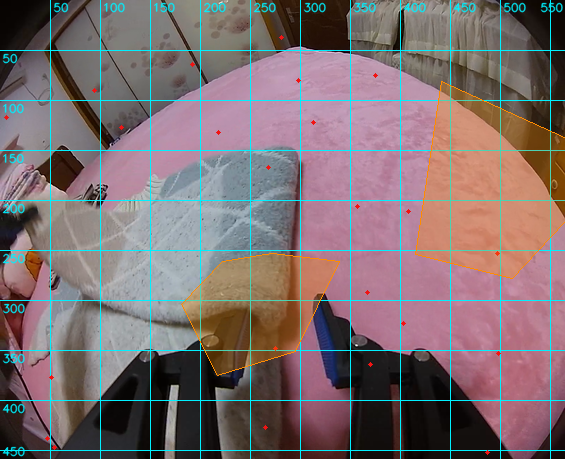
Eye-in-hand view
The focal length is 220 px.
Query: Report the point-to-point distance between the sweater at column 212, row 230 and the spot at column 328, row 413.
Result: 150 millimeters
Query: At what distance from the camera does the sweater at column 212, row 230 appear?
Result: 164 millimeters
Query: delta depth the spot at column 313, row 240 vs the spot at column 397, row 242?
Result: 22 millimeters
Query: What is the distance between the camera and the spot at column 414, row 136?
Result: 174 millimeters
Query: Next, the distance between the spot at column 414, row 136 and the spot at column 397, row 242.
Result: 136 millimeters
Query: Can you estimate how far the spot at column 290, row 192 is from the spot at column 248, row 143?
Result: 137 millimeters
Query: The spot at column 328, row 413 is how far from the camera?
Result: 89 millimeters
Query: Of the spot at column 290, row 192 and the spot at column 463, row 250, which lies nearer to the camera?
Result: The spot at column 463, row 250
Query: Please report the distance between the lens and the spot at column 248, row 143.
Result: 252 millimeters
